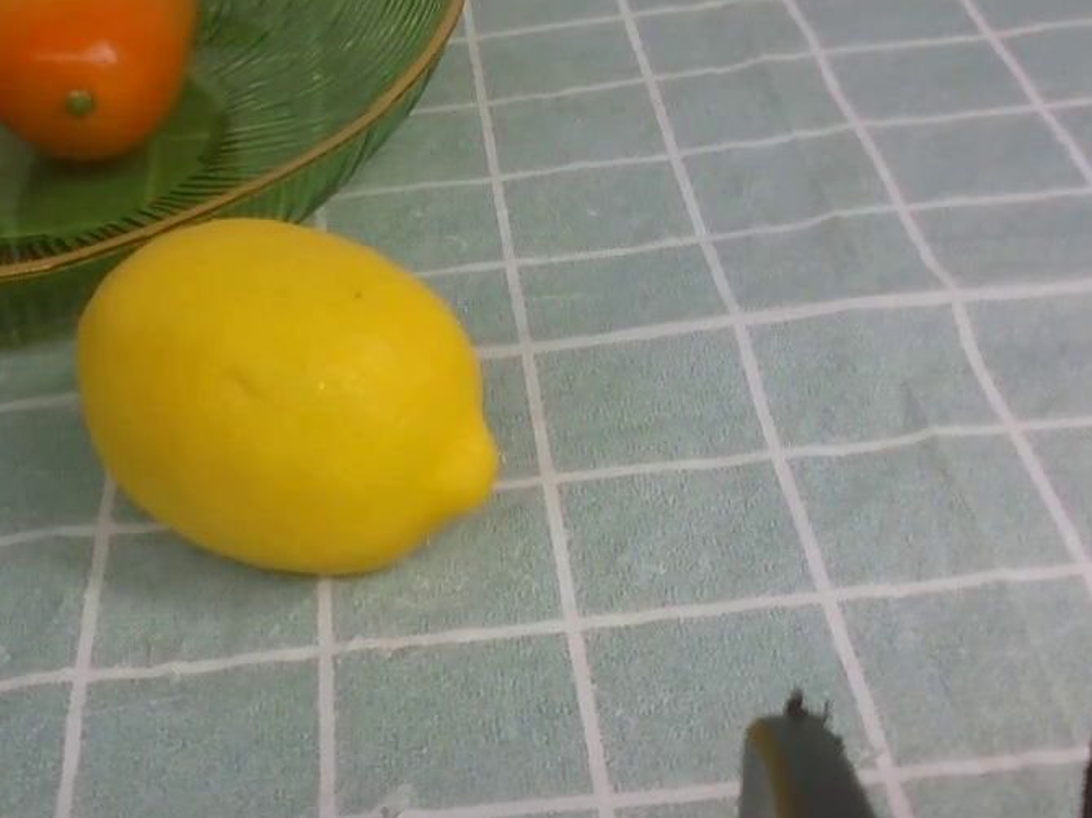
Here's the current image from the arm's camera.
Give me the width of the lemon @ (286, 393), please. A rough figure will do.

3in.

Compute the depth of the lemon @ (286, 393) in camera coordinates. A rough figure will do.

10in.

